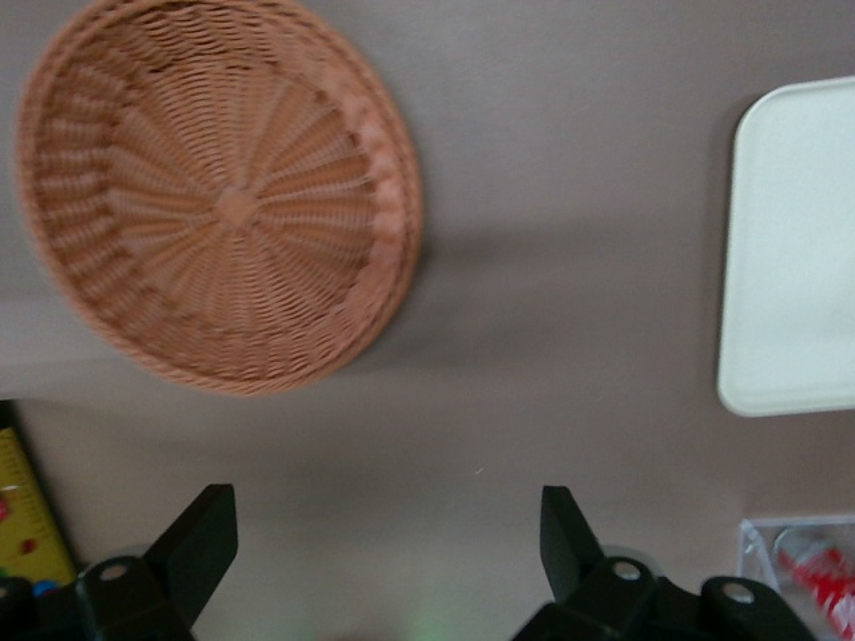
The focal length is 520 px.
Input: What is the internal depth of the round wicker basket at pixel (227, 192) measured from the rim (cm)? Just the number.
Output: 4.4
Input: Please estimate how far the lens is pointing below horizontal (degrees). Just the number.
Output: 70
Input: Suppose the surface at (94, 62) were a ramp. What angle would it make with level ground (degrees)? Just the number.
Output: 57
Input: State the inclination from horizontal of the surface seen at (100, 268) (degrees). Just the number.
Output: 59
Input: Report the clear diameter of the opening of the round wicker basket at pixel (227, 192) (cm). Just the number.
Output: 27.4
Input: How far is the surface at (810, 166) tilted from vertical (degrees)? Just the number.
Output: 90
